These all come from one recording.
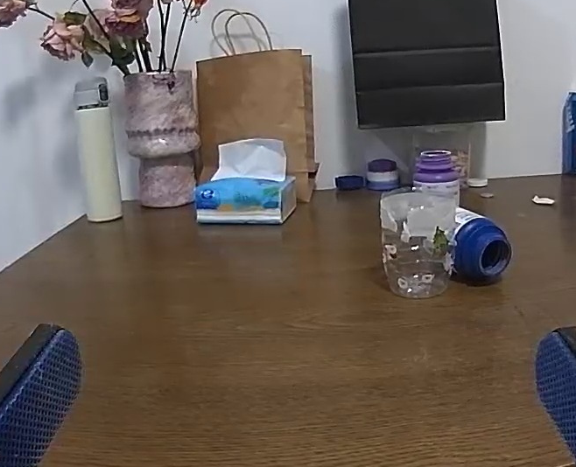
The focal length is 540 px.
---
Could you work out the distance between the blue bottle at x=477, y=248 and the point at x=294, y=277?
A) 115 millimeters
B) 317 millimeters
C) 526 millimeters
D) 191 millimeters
D) 191 millimeters
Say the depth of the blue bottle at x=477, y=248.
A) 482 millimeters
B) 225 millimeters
A) 482 millimeters
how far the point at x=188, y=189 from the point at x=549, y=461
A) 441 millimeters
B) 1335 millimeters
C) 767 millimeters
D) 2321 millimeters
C) 767 millimeters
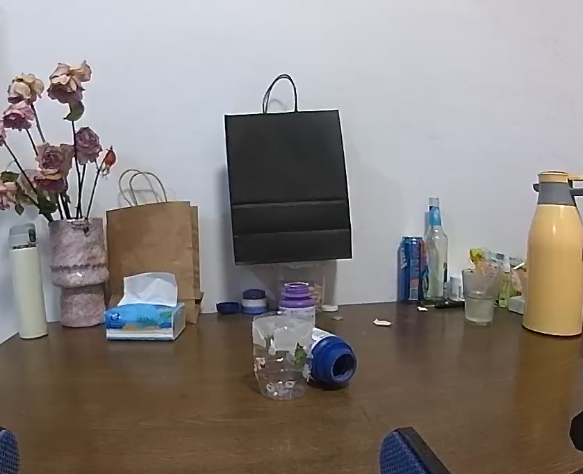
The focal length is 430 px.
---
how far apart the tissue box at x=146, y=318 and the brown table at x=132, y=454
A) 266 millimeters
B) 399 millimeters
B) 399 millimeters
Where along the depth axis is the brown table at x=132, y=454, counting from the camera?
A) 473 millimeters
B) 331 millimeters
B) 331 millimeters
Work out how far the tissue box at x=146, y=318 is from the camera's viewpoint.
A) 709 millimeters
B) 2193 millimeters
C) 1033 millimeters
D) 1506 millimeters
A) 709 millimeters
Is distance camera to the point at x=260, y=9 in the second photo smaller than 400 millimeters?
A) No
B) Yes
A) No
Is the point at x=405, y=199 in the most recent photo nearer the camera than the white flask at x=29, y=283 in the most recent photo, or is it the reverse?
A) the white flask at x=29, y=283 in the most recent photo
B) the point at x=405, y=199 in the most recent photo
A) the white flask at x=29, y=283 in the most recent photo
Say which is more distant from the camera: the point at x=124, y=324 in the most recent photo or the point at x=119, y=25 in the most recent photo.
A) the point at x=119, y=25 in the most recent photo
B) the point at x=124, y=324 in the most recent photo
A) the point at x=119, y=25 in the most recent photo
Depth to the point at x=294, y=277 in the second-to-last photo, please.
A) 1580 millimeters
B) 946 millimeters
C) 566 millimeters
C) 566 millimeters
